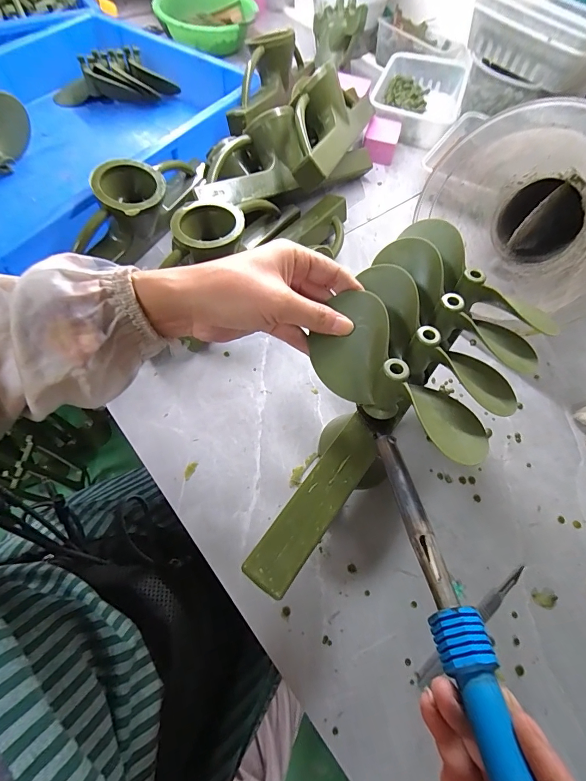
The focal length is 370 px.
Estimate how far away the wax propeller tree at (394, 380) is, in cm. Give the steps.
Edge pixels: (509, 298), (242, 572)
Physical size ≈ 29.1 cm
Apparent size = √((509 - 242)² + (572 - 298)²) = 383 px
Depth = focal length × physical size / apparent size = 370 × 29.1 / 383 = 28.1 cm
